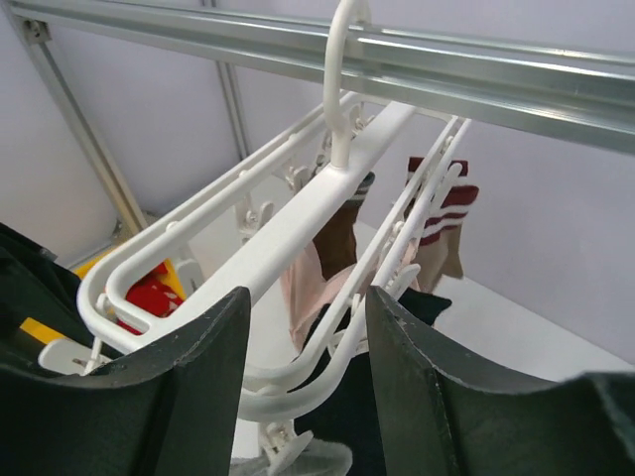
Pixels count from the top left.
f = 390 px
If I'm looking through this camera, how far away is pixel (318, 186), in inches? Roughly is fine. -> 10 inches.
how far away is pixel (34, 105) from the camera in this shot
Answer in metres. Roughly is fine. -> I'd say 0.65 metres.
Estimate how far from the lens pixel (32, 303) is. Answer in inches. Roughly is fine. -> Around 7 inches.
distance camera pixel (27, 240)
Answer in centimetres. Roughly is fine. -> Maybe 22 centimetres.
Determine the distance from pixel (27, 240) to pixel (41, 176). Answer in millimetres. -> I'd say 615 millimetres.
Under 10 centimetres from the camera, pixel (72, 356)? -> no
